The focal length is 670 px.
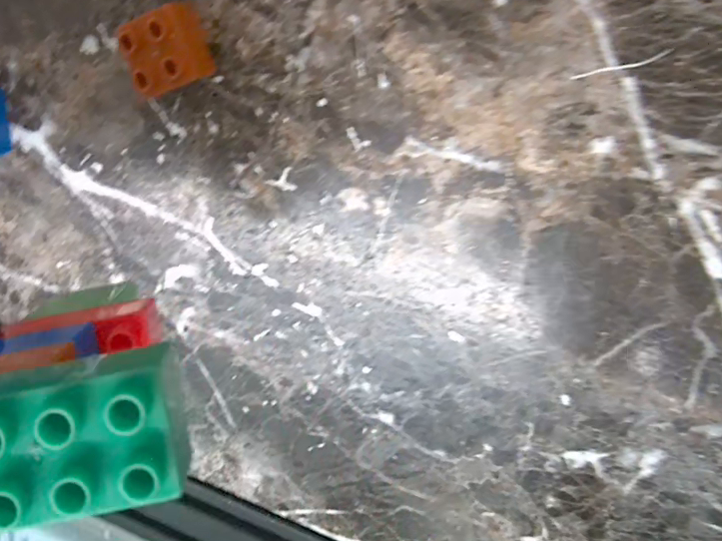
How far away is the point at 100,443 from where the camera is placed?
16.0 cm

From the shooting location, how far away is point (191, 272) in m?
0.351

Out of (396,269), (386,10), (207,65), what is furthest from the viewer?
(396,269)

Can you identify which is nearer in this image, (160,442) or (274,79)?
(160,442)

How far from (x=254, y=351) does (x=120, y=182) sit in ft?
0.355

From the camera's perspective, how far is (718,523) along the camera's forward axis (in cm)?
32.6

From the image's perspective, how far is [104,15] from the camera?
30.7cm

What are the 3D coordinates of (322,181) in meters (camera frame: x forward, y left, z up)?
(0.312, 0.019, 0.039)

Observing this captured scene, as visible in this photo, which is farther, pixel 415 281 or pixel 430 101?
pixel 415 281

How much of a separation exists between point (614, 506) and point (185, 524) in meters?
0.249

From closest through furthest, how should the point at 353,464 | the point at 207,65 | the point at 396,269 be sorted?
the point at 207,65 < the point at 396,269 < the point at 353,464

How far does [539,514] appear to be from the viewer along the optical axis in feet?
1.152

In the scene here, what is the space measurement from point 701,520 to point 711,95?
18.7 centimetres

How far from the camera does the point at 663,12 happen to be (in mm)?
250

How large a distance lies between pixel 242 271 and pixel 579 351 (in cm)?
16.6

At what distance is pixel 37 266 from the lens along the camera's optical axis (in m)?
0.377

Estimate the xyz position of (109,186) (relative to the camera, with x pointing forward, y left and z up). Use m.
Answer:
(0.343, 0.131, 0.041)

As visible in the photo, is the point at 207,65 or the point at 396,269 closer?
the point at 207,65

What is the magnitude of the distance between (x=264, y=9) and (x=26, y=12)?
0.415 ft

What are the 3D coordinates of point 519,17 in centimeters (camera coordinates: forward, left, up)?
(26.3, -6.3, 9.4)

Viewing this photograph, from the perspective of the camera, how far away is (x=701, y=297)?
0.943 ft

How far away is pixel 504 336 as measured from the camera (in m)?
0.317

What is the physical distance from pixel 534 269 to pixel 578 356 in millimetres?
44
